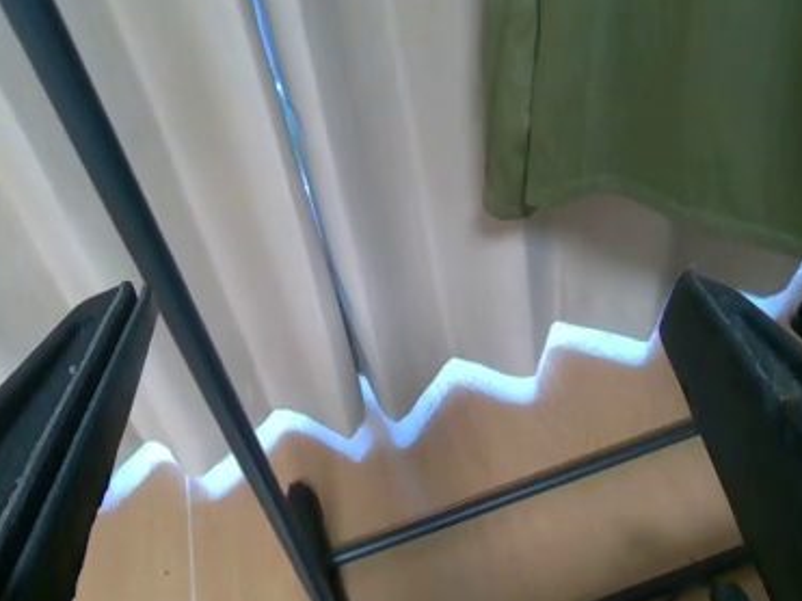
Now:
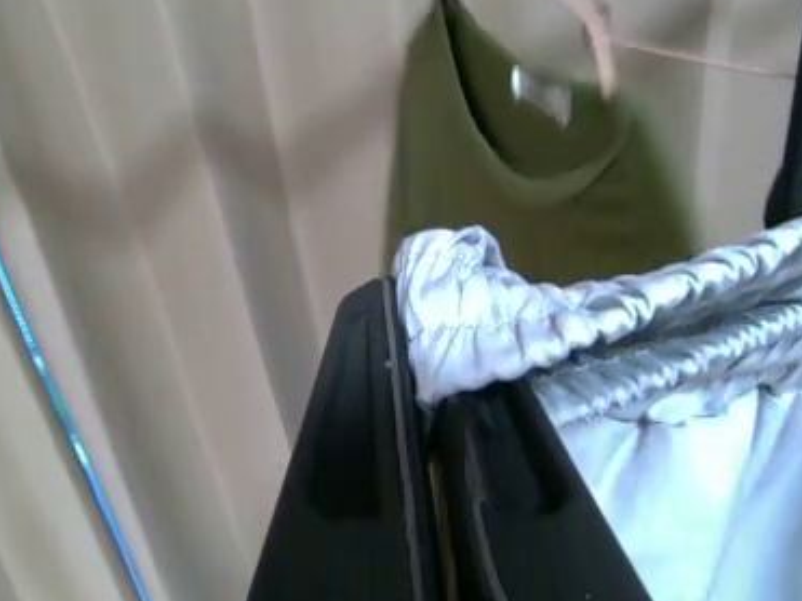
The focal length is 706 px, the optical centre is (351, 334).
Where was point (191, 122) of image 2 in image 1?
out of view
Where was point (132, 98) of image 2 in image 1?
out of view
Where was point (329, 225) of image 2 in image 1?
out of view
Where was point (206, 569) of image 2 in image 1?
[395, 144]
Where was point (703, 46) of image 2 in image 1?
out of view
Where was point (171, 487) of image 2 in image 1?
[364, 16]
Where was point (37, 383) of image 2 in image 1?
out of view
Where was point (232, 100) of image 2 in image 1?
out of view
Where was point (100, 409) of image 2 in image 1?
out of view
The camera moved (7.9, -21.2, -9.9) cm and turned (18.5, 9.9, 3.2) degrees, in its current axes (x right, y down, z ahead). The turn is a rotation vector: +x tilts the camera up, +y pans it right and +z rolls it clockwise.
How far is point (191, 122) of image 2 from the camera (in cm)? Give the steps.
Match in image 1: out of view, so can't triangulate
Depth by eye ≈ 54.8 cm
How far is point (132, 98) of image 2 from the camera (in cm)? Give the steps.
Match in image 1: out of view, so can't triangulate
Depth by eye ≈ 52.6 cm
